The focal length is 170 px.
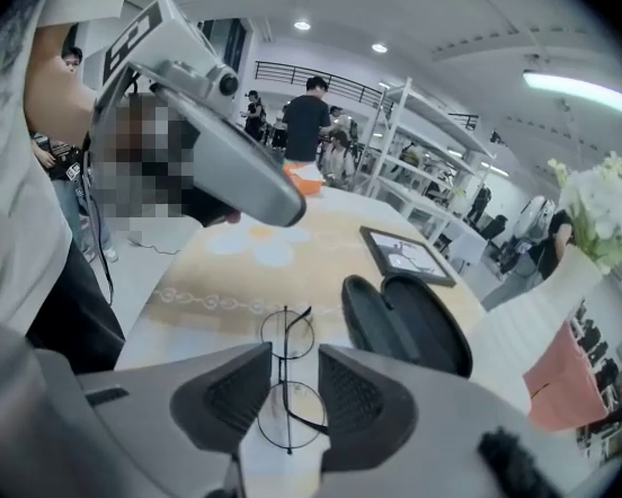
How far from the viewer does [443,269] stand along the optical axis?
34.6cm

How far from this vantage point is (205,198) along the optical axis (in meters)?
0.112

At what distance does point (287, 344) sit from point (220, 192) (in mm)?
146

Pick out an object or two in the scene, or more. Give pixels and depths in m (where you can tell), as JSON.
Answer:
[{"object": "thin-wire round glasses", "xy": [285, 380]}, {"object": "open black case", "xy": [405, 323], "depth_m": 0.194}]

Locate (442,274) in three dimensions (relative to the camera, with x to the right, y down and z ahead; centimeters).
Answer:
(29.7, 5.3, 33.1)

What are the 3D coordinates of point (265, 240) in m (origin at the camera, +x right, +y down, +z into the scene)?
(-0.077, -0.015, 0.281)

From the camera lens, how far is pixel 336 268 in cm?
26.9

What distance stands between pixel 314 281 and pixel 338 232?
17.0cm

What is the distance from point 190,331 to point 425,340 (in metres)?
0.264

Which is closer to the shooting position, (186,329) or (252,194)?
(252,194)

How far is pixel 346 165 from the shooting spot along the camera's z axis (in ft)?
7.873

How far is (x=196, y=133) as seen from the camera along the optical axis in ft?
0.222

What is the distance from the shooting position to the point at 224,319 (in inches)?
6.00

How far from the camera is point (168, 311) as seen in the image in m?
0.136

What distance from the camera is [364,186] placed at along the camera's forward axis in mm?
2504

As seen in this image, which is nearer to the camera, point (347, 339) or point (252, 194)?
point (252, 194)

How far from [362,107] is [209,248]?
752.3 cm

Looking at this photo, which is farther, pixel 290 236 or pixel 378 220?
pixel 378 220
